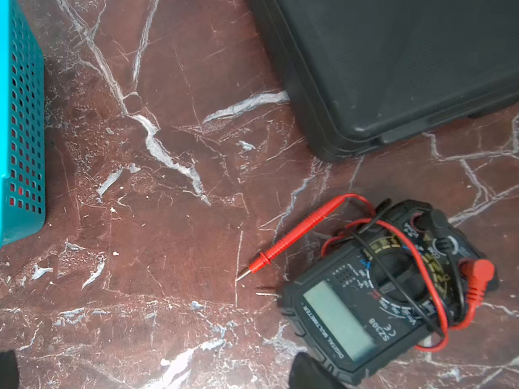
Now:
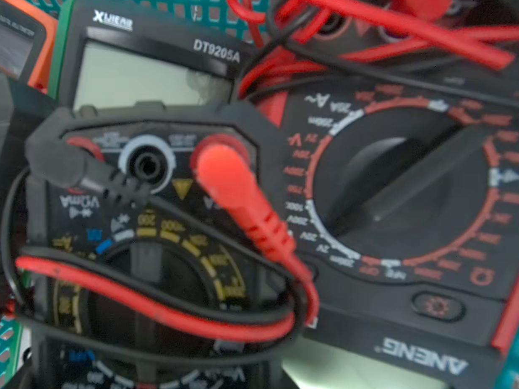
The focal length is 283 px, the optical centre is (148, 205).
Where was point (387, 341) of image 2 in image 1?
out of view
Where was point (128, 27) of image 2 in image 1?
out of view
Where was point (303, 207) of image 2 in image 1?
out of view
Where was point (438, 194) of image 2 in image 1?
out of view
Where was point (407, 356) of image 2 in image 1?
out of view
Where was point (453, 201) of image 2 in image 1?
out of view
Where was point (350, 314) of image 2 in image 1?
out of view
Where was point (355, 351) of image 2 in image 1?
out of view
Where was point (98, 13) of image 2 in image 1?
out of view
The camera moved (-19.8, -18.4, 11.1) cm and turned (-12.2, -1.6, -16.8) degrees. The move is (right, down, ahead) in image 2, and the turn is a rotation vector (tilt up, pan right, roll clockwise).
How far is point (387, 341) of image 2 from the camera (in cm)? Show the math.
Same point in image 1: out of view, so can't triangulate
Depth ≈ 9.2 cm
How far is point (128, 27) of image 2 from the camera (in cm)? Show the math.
Same point in image 1: out of view, so can't triangulate
Depth ≈ 11.1 cm
